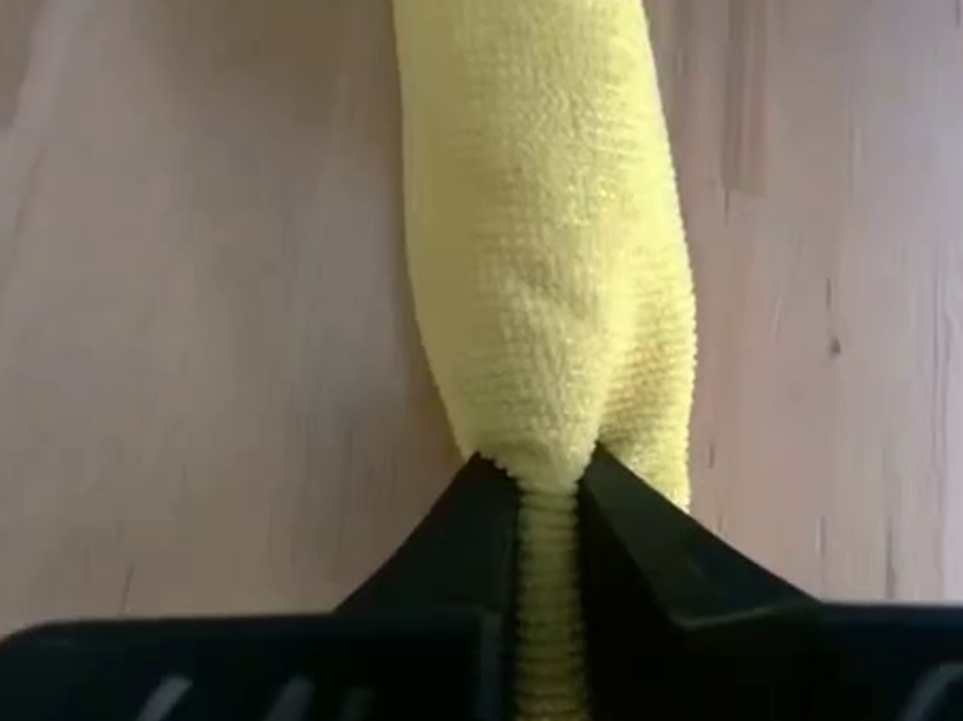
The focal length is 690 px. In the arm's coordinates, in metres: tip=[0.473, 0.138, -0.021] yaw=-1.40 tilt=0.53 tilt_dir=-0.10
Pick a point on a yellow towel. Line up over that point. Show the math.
Yellow towel: at (546, 244)
Where the gripper would land: (529, 473)
Gap right in the image ~ -0.002 m
Gap up in the image ~ 0.033 m
Image right, in the arm's axes = (cos(yaw), sin(yaw)) = (cos(-1.40), sin(-1.40)) = (0.170, -0.985)
Image up, in the arm's axes = (-sin(yaw), cos(yaw)) = (0.985, 0.170)
Move = gap right * image right + gap up * image up = -0.002 * (0.170, -0.985) + 0.033 * (0.985, 0.170) = (0.032, 0.008) m
Target = tip + move = (0.473, 0.138) + (0.032, 0.008) = (0.505, 0.146) m
Length of the move = sqrt(0.032**2 + 0.008**2) = 0.033 m
Already lined up (within 0.02 m)? 0.033 >= 0.02, so no
